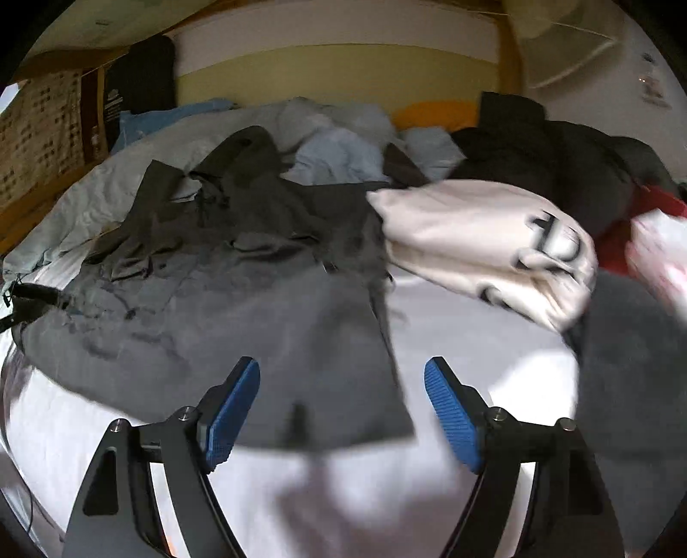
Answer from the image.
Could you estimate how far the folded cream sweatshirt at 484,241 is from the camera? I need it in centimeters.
I'd estimate 23.9 cm.
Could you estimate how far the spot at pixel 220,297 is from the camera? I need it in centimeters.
I'd estimate 27.5 cm.
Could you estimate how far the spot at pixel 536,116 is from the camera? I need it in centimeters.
I'd estimate 34.3 cm.
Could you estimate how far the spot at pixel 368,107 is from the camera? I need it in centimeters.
I'd estimate 68.5 cm.
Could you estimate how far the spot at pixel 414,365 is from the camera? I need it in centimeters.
I'd estimate 20.4 cm.
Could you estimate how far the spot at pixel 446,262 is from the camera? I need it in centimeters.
I'd estimate 28.4 cm.
